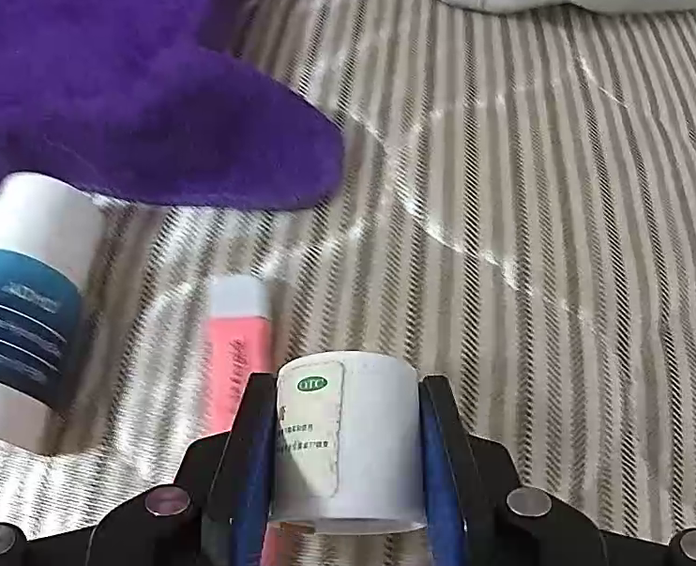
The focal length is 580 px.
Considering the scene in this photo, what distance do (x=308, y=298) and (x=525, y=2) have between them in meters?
0.158

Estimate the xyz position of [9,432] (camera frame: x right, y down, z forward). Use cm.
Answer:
(-8.4, 3.8, 12.3)

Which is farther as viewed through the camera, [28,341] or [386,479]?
[28,341]

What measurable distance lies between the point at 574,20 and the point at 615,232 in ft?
0.396

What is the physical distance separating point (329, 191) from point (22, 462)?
0.125m

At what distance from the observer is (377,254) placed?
0.173 metres

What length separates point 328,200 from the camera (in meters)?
0.182

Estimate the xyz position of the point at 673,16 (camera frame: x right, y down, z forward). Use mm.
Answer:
(168, -135, 240)

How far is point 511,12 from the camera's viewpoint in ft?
0.767

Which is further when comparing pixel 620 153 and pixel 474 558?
pixel 620 153

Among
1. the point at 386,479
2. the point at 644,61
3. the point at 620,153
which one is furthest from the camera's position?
the point at 644,61

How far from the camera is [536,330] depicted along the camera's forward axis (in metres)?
0.160

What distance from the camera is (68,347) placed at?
5.79 inches

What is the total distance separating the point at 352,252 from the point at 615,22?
0.595 feet

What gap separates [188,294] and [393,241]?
0.064 meters

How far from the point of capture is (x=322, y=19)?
231mm

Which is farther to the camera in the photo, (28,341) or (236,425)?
(28,341)

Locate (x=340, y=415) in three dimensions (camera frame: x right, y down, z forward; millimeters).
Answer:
(-1, 23, 97)

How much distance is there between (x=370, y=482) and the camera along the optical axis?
91 millimetres

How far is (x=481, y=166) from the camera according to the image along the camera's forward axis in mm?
189

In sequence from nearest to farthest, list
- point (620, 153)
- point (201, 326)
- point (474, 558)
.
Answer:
point (474, 558), point (201, 326), point (620, 153)

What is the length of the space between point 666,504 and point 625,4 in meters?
0.205

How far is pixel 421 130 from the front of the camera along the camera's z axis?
0.198 m
